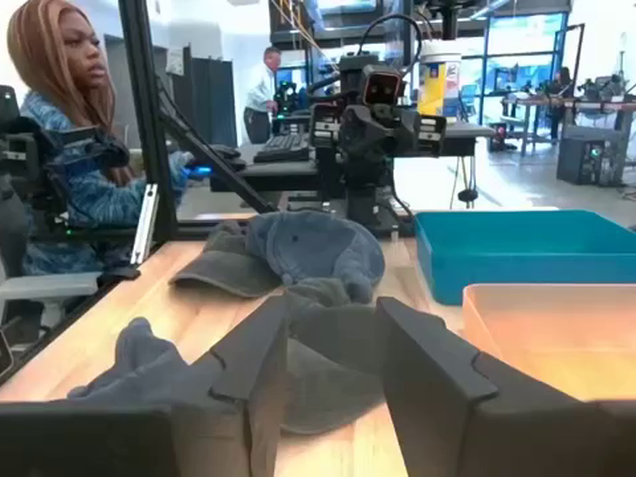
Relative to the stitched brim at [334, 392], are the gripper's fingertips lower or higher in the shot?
higher
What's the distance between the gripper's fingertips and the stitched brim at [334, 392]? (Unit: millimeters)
~245mm
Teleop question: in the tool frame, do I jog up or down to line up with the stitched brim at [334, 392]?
down
